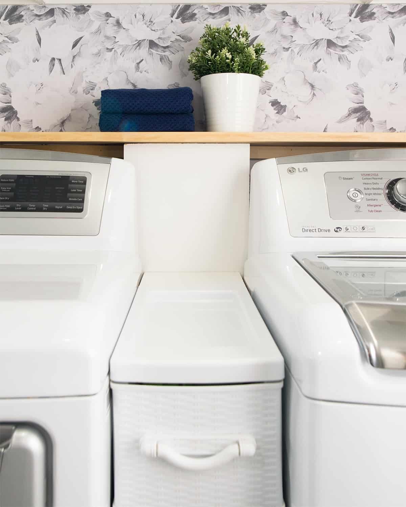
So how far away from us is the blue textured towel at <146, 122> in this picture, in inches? 60.3
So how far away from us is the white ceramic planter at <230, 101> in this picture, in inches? 59.7
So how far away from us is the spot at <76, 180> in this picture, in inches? 56.0
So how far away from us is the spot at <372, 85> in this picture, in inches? 67.1
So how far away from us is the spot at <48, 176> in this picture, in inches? 55.7
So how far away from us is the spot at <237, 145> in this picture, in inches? 60.3
